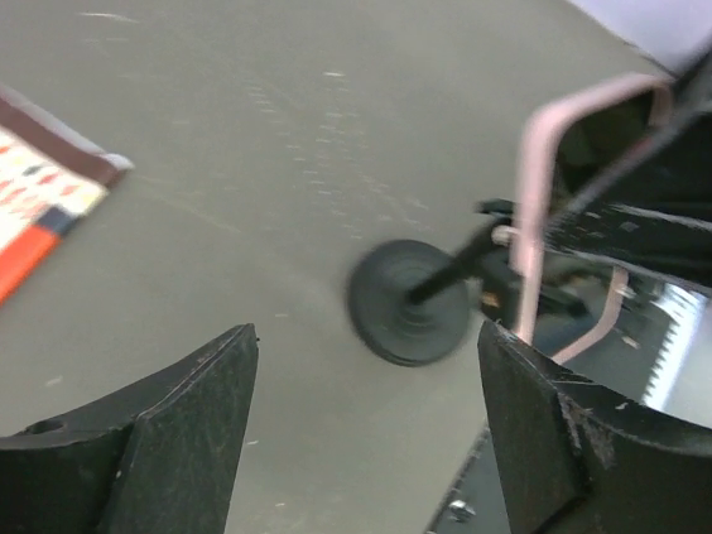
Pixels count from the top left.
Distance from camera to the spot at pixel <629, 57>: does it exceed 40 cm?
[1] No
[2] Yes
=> [2] Yes
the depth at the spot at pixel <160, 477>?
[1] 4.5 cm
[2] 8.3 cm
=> [2] 8.3 cm
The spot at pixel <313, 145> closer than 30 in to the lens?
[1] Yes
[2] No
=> [1] Yes
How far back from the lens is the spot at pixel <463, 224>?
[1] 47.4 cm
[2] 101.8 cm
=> [1] 47.4 cm
